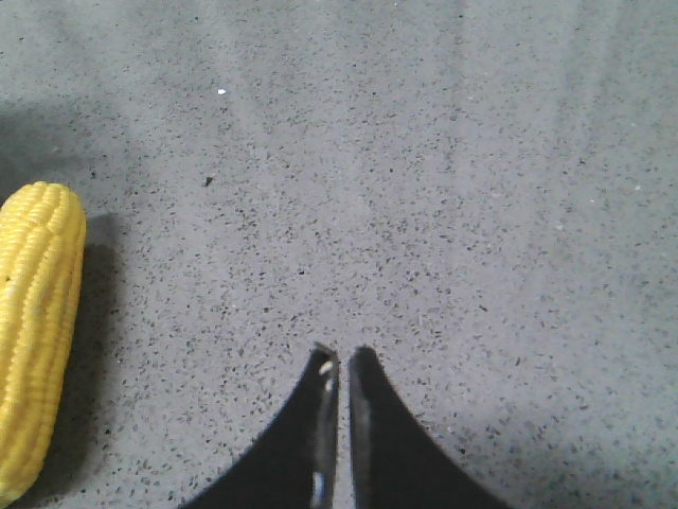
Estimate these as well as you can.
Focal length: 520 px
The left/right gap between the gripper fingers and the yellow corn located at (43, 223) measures 14.3 centimetres to the left.
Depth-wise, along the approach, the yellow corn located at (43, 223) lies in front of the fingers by 14.3 centimetres.
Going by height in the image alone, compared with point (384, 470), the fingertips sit higher.
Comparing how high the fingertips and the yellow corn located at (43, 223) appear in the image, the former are lower.
